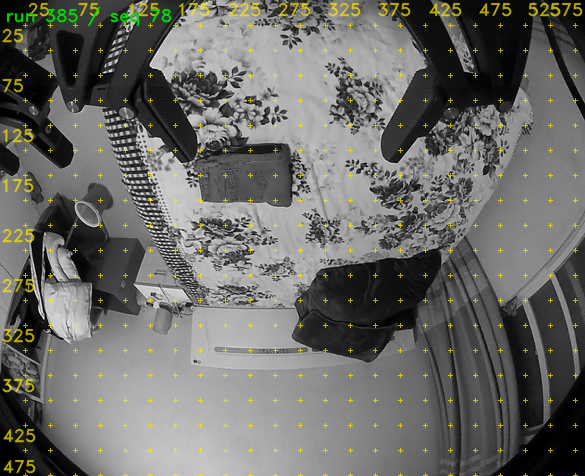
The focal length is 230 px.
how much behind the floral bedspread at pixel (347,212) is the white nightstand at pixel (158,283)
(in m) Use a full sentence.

Along the optical axis, the white nightstand at pixel (158,283) is offset behind the floral bedspread at pixel (347,212) by 0.51m.

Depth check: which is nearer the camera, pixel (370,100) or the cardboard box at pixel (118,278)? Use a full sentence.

Comparing pixel (370,100) with the cardboard box at pixel (118,278), the nearer to the camera is pixel (370,100).

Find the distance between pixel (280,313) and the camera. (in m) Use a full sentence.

Pixel (280,313) sits 1.63m from the camera.

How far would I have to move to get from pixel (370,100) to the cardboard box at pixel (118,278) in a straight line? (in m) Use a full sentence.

Going straight from pixel (370,100) to the cardboard box at pixel (118,278) covers 2.01m.

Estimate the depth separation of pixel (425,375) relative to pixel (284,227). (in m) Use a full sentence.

Pixel (425,375) sits deeper in the scene than pixel (284,227), by 0.39m.

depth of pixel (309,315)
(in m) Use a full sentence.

Pixel (309,315) sits 1.38m from the camera.

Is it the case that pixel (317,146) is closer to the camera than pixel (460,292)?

yes

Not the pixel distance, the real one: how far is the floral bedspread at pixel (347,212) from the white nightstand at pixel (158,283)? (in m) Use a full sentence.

The white nightstand at pixel (158,283) lies at a distance from the floral bedspread at pixel (347,212) of about 1.44m.

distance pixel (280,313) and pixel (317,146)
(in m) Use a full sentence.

The vector from pixel (280,313) to pixel (317,146) has a length of 1.32m.

